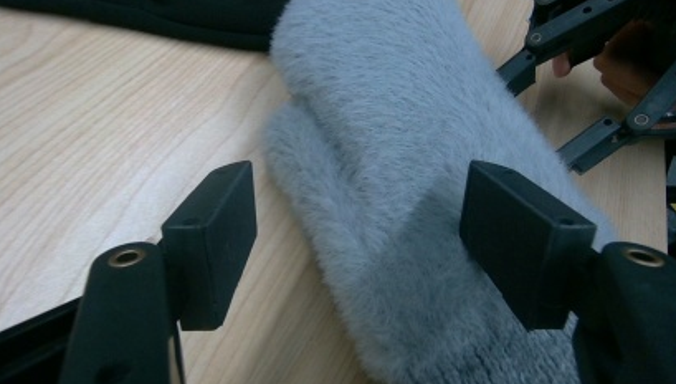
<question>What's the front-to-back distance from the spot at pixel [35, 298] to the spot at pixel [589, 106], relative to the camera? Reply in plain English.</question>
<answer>5.6 inches behind.</answer>
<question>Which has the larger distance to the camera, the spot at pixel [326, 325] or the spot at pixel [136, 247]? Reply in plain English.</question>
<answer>It's the spot at pixel [326, 325].</answer>
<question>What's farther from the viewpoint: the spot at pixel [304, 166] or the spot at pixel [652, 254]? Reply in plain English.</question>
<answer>The more distant is the spot at pixel [304, 166].</answer>
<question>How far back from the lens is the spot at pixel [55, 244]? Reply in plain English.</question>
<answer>Depth: 5.2 inches.</answer>
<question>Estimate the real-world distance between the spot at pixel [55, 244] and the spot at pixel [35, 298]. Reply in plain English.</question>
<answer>I get 0.8 inches.</answer>
